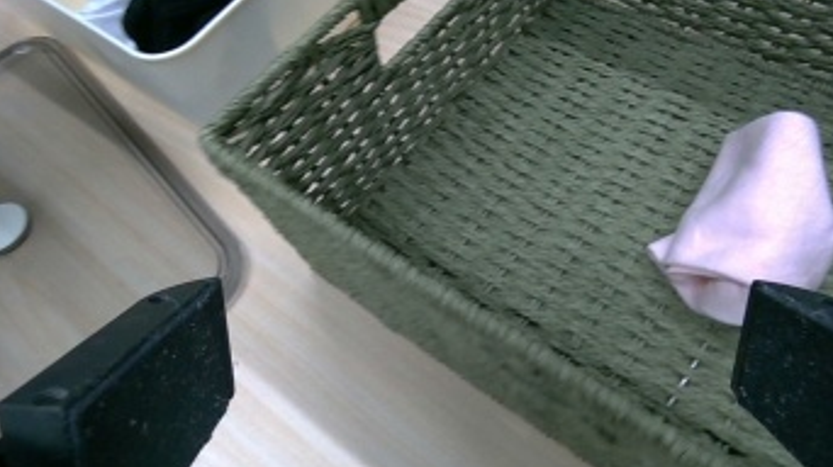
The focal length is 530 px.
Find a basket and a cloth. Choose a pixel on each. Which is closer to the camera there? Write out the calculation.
Basket: pixel (456, 156), depth ≈ 30.8 cm
Cloth: pixel (761, 217), depth ≈ 22.3 cm
Compare the depths: 22.3 < 30.8
Closer: cloth
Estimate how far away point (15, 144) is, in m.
0.363
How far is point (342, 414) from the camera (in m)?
0.261
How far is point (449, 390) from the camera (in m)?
0.260
